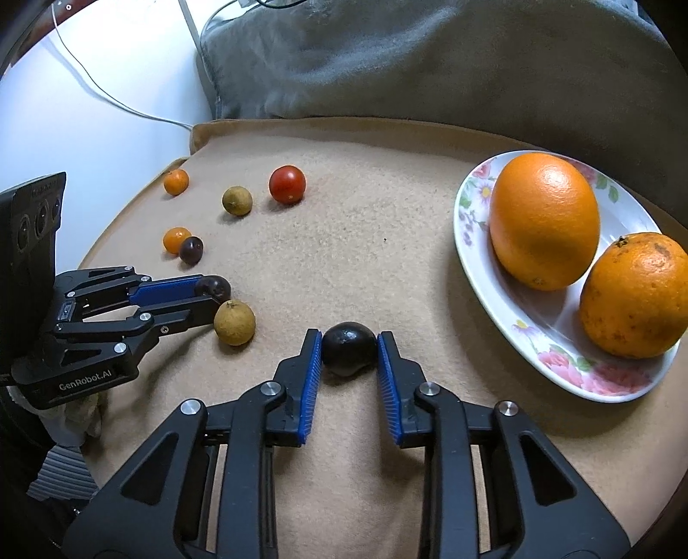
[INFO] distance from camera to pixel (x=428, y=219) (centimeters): 17
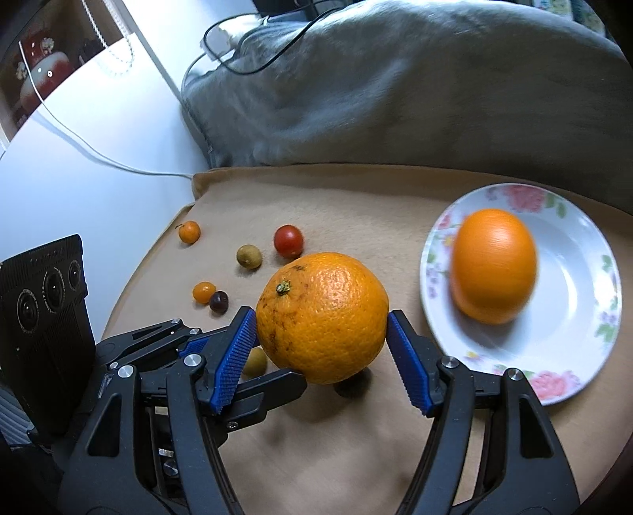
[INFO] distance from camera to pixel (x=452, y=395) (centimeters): 5
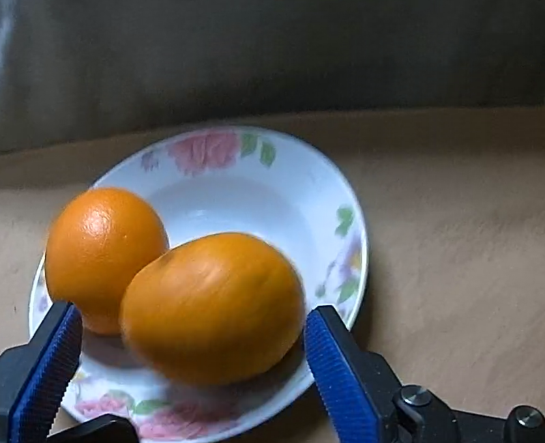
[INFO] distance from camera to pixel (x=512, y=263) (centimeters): 18
